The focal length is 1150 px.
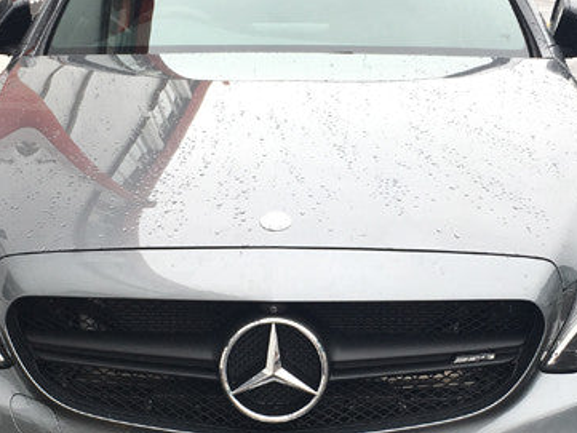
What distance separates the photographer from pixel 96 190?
2.29 meters

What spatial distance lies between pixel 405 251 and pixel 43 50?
65.7 inches

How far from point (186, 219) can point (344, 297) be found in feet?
1.19

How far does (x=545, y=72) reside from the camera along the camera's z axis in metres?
3.18

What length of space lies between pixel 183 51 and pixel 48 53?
40 centimetres

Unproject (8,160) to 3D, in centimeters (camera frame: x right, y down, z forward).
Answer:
(-61, -12, 247)

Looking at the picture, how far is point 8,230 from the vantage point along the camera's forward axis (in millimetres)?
2181

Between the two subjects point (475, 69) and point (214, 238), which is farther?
point (475, 69)

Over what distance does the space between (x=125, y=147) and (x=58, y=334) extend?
0.55m

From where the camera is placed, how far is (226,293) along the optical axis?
6.57ft

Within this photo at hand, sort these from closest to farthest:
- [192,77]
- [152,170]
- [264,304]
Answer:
[264,304]
[152,170]
[192,77]

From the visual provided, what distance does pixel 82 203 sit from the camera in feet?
7.36

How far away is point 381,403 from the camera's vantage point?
2078mm

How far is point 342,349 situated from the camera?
2.07 metres

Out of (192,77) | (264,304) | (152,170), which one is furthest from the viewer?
(192,77)

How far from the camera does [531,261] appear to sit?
2119 mm

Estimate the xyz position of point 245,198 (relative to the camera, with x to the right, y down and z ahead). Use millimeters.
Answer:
(-84, -34, 2237)

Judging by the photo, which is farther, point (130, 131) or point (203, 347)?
point (130, 131)

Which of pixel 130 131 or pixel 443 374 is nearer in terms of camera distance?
pixel 443 374

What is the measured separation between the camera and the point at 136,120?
2682 mm

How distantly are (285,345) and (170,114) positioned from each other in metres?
0.88

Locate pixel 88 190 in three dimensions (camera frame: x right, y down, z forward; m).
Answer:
(-0.40, -0.05, 2.29)

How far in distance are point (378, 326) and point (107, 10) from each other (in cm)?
183
